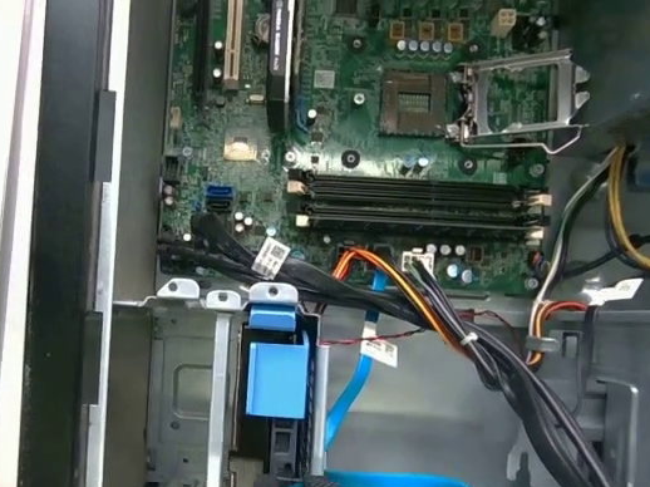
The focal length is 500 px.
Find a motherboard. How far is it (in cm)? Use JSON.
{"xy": [315, 126], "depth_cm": 32.0}
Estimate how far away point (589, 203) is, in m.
0.32
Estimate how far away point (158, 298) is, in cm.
17.9
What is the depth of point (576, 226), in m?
0.32
